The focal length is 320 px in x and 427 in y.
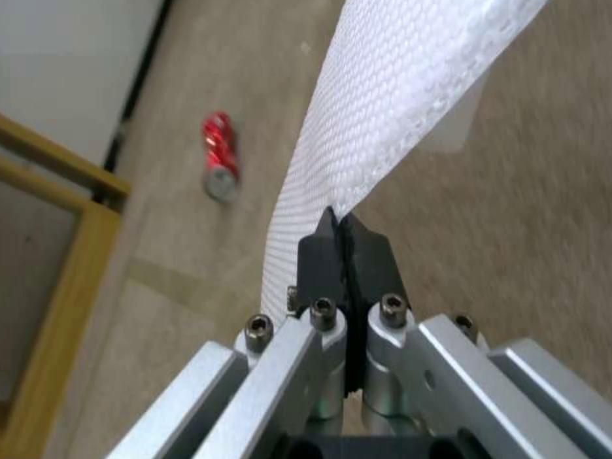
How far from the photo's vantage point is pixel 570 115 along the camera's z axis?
19.5cm

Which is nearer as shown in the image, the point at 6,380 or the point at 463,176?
the point at 463,176

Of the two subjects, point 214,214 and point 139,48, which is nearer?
point 214,214

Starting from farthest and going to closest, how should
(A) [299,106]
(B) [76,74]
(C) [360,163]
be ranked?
(B) [76,74], (A) [299,106], (C) [360,163]

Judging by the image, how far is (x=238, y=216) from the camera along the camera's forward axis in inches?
17.56

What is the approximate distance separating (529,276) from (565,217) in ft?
0.10

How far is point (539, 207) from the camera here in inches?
7.55

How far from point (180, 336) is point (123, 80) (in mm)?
1348

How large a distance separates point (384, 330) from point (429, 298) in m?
0.15

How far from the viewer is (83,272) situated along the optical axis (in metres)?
0.97

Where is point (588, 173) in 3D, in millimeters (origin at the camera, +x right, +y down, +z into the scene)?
(161, -24, 180)

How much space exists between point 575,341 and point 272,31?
0.53 meters

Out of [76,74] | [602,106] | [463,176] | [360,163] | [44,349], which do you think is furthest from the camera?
[76,74]

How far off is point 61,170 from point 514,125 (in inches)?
45.96

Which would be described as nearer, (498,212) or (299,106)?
(498,212)

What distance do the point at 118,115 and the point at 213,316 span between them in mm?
1347

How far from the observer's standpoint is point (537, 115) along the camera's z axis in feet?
0.68

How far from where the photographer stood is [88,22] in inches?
53.99

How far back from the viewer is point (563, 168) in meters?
0.19

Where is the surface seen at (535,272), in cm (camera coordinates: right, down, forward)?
(13.4, 1.9, 18.3)

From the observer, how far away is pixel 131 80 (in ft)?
4.84

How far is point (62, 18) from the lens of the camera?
1311mm

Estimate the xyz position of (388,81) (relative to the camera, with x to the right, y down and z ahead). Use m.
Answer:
(0.032, -0.044, 0.124)
